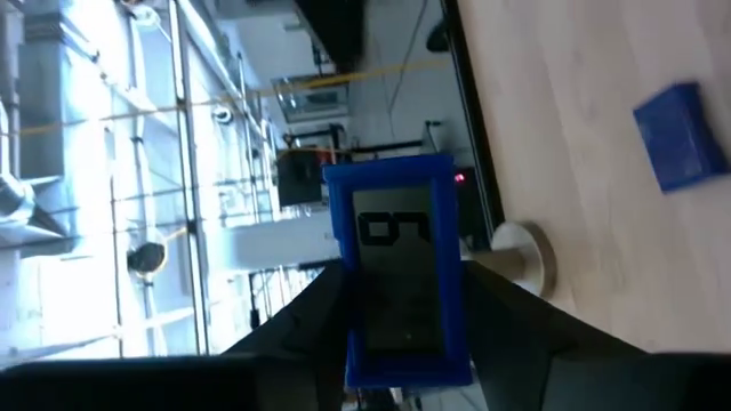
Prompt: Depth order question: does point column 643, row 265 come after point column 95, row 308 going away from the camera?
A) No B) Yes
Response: A) No

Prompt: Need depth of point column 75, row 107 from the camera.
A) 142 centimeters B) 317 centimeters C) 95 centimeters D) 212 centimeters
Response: B) 317 centimeters

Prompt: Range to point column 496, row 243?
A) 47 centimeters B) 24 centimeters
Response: A) 47 centimeters

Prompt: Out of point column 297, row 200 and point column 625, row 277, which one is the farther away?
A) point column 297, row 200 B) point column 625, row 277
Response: A) point column 297, row 200

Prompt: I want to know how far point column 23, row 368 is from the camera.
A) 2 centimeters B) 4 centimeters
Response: B) 4 centimeters

